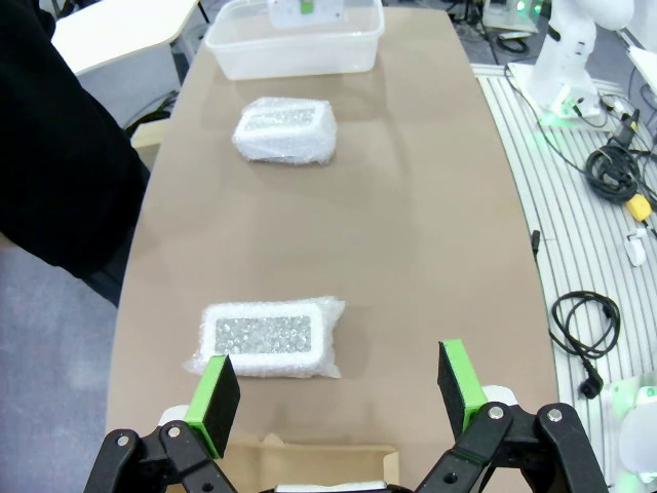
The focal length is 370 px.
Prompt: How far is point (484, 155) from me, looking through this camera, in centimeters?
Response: 55.9 cm.

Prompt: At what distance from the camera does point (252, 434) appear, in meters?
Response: 0.404 m.

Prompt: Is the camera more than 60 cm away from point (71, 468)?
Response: Yes.

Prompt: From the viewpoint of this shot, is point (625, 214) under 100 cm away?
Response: Yes.

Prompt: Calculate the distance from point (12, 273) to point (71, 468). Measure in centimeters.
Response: 119.8 cm.

